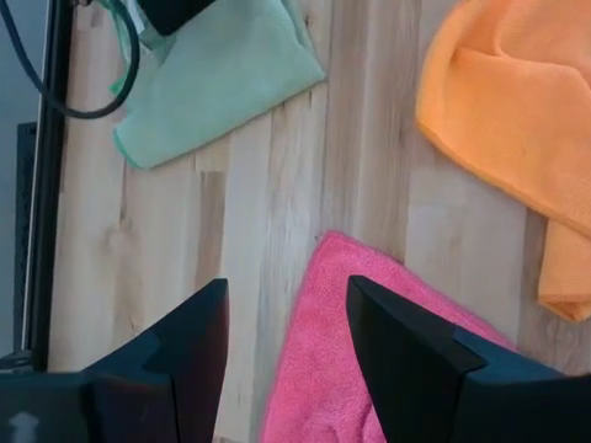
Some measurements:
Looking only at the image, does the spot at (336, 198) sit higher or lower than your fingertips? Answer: higher
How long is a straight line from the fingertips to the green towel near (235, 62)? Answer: 35.1 centimeters
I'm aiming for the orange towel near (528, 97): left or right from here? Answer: right
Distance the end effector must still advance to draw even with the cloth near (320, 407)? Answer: 18.3 centimeters
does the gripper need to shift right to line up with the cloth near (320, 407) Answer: yes
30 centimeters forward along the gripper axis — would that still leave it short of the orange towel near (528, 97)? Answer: no
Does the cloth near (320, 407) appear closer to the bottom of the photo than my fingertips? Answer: yes
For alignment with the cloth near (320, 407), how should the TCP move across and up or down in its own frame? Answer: right: 5.4 centimeters; down: 22.0 centimeters
